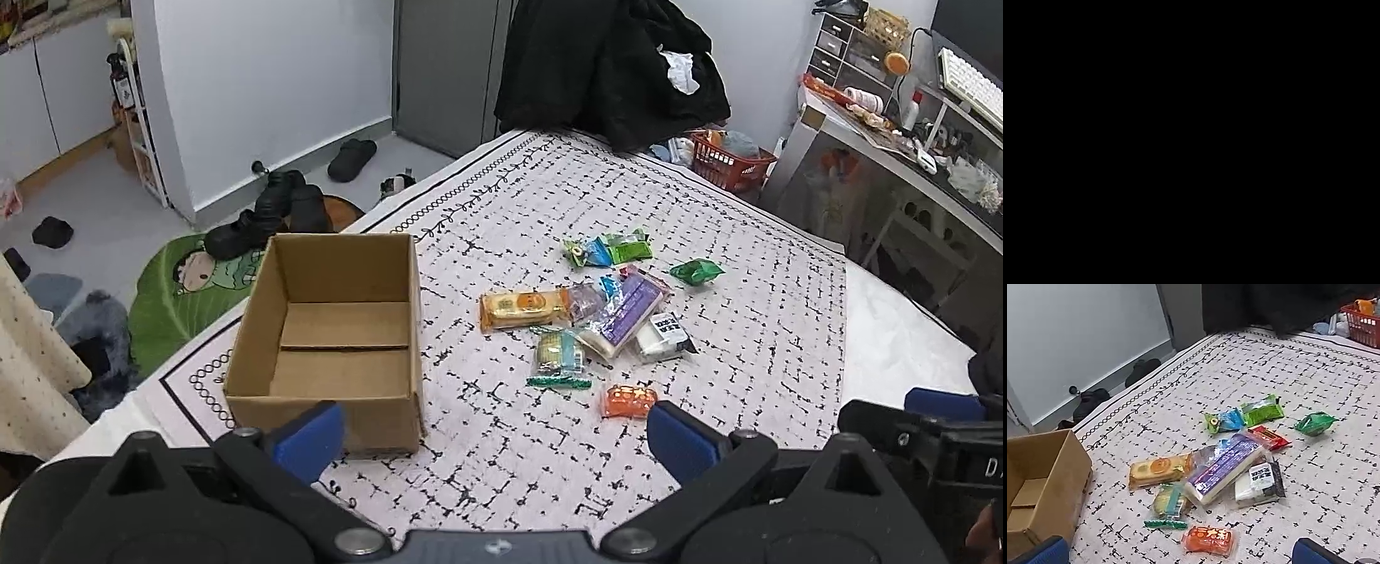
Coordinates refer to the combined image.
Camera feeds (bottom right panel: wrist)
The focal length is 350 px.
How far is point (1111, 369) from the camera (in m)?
1.715
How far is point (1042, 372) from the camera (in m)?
1.475
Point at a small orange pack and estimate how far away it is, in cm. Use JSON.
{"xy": [1209, 539], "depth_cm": 38.3}
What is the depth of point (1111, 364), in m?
1.706
